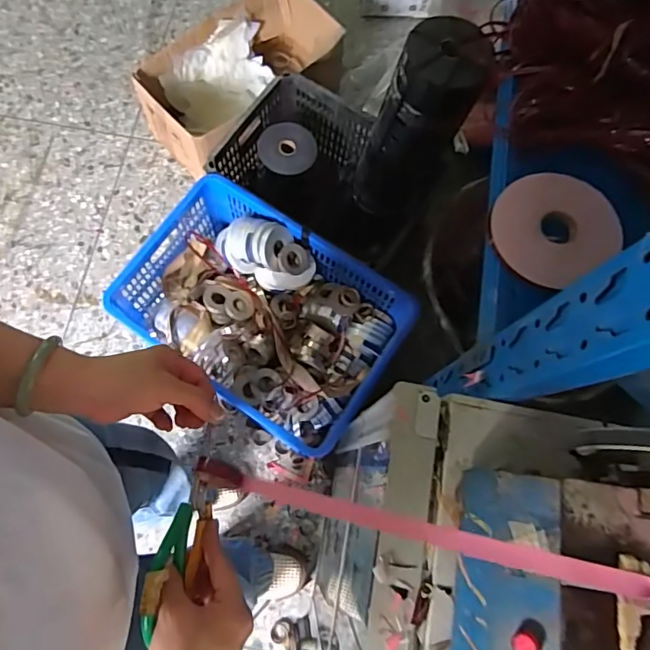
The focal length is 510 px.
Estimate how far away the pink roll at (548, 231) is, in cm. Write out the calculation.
Edges: (488, 231), (623, 231)
Physical size ≈ 15.5 cm
Size in the image = 623 − 488 = 135 px
Depth = focal length × physical size ÷ size in the image = 510 × 15.5 ÷ 135 = 58.6 cm
